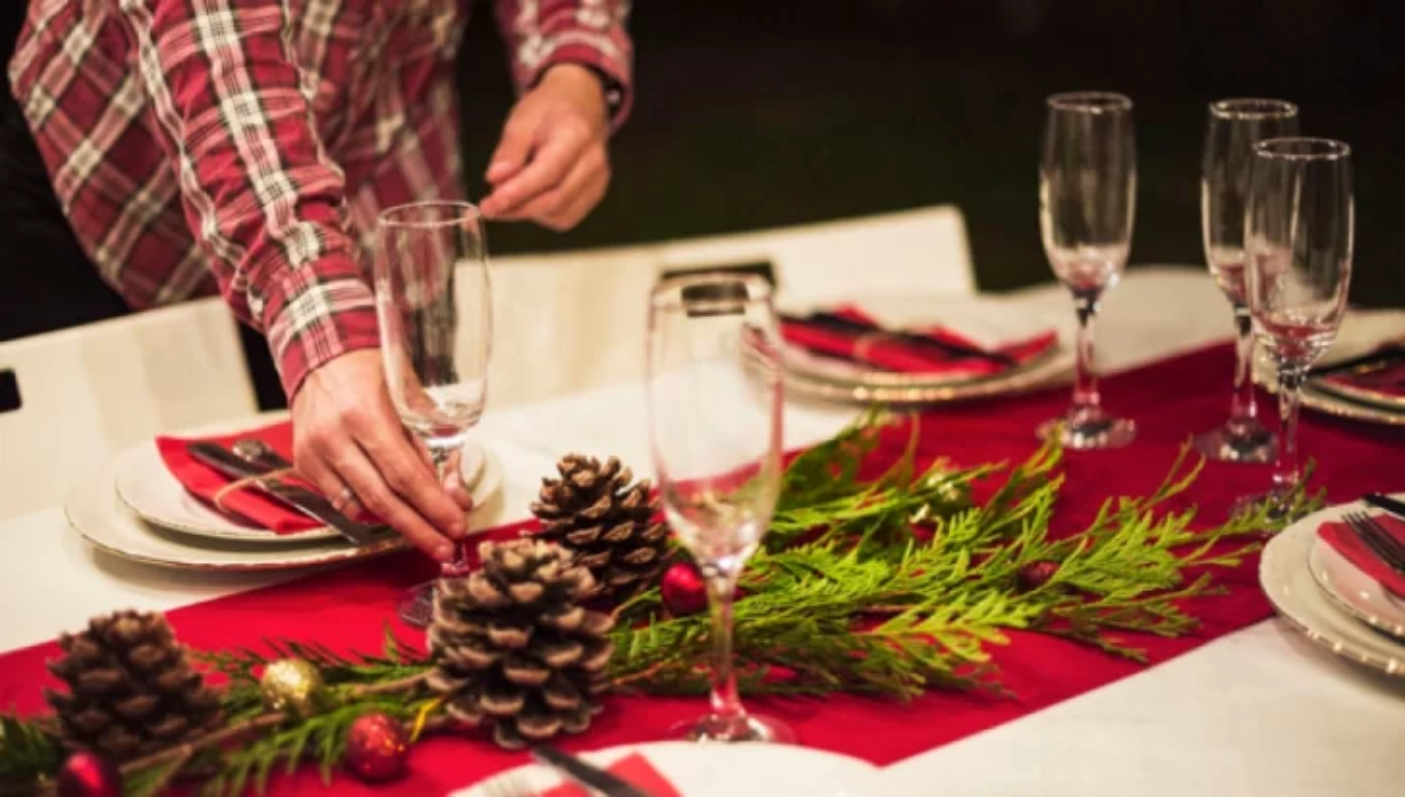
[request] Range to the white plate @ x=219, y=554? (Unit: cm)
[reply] Close to 145.0 cm.
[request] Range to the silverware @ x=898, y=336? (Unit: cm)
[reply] Close to 182.3 cm.
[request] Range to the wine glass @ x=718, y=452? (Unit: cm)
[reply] Close to 117.6 cm.
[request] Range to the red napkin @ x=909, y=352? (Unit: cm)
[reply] Close to 179.5 cm.
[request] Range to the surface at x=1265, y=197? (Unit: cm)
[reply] Close to 142.4 cm.
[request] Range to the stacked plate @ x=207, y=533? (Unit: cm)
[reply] Close to 145.5 cm.
